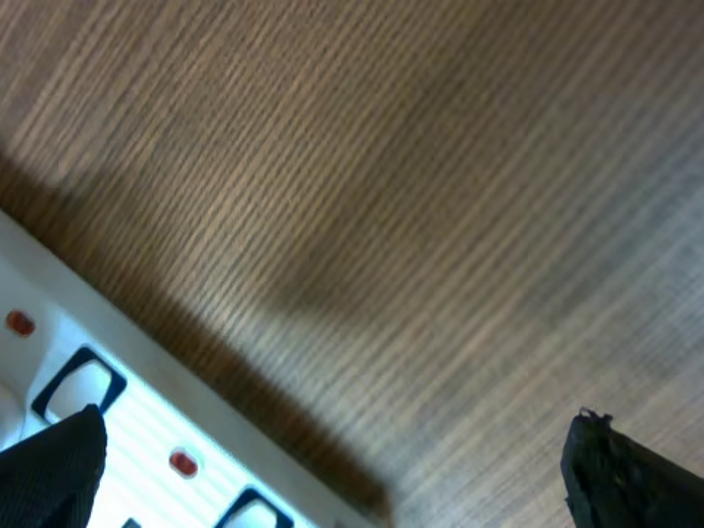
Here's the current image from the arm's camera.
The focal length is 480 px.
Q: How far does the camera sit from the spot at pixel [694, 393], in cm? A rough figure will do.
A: It's roughly 12 cm from the lens.
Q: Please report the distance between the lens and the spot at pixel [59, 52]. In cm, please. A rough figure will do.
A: That's 12 cm.
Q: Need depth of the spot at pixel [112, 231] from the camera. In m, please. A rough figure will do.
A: It's about 0.13 m away.
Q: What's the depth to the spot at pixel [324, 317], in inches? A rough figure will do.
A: 5 in, roughly.
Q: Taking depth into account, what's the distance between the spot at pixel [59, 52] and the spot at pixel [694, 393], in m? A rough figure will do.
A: Approximately 0.18 m.
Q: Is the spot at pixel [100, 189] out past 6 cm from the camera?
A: Yep.
